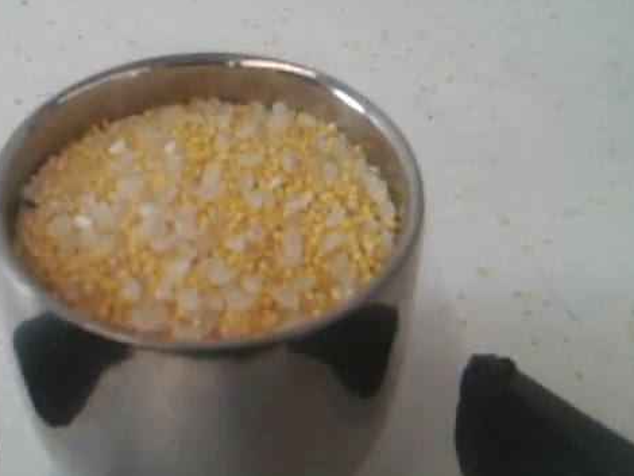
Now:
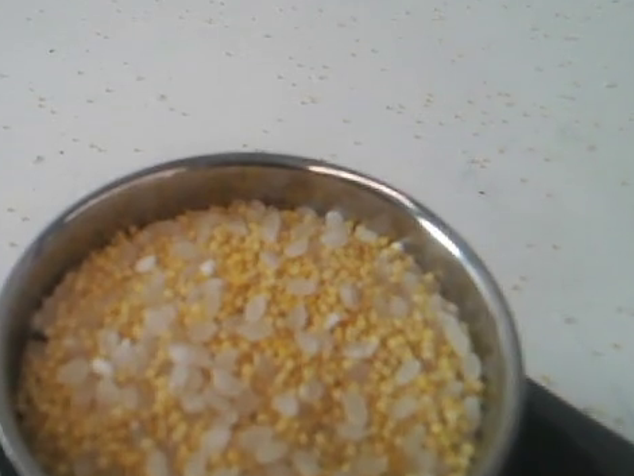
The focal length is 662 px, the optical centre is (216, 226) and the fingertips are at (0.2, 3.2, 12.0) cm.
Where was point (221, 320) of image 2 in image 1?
[182, 185]
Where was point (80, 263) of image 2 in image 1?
[60, 150]
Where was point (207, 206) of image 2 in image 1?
[170, 104]
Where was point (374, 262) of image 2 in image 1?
[311, 139]
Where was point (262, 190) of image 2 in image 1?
[218, 90]
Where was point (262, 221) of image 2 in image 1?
[217, 113]
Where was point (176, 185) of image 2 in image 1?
[142, 85]
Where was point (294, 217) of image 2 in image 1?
[245, 109]
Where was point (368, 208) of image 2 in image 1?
[308, 98]
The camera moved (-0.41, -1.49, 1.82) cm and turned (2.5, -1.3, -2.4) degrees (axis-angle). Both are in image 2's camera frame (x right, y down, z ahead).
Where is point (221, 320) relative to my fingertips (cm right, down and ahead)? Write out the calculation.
Same point in image 1: (182, 185)
Lens distortion: small
With the camera's turn undone = (182, 185) rotated by (-2.5, 1.3, 2.4) degrees = (198, 213)
Shift in y = 213 − 320 = -107 px
Pixels from centre = 213 − 226 = -13 px
Depth = (focal length × move down − pixels from centre × move ahead) / shift = (662 × (-1.49) − (-13) × 1.82) / (-107) = (-986.38 − (-23.66)) / (-107) = -962.72 / (-107) = 9.0 cm
Right of the camera = (x − centre x) × depth / focal length = (221 − 216) × 9.0 / 662 = 0.1 cm
Down from the camera = (y − centre y) × depth / focal length = (320 − 226) × 9.0 / 662 = 1.3 cm
From the fingertips = (right, down, depth) − fingertips = (0.1, 1.3, 9.0) − (0.2, 3.2, 12.0) = (-0.1, -1.9, -3.0) cm
Between the fingers? no
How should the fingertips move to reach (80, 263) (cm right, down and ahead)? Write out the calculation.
Same point in image 1: (60, 150)
Lens distortion: small
With the camera's turn undone = (60, 150) rotated by (-2.5, 1.3, 2.4) degrees = (79, 173)
Shift in y = 173 − 263 = -90 px
Pixels from centre = 173 − 226 = -53 px
Depth = (focal length × move down − pixels from centre × move ahead) / shift = (662 × (-1.49) − (-53) × 1.82) / (-90) = (-986.38 − (-96.46)) / (-90) = -889.92 / (-90) = 9.9 cm
Right of the camera = (x − centre x) × depth / focal length = (80 − 216) × 9.9 / 662 = -2.0 cm
Down from the camera = (y − centre y) × depth / focal length = (263 − 226) × 9.9 / 662 = 0.6 cm
From the fingertips = (right, down, depth) − fingertips = (-2.0, 0.6, 9.9) − (0.2, 3.2, 12.0) = (-2.2, -2.6, -2.1) cm
Between the fingers? no
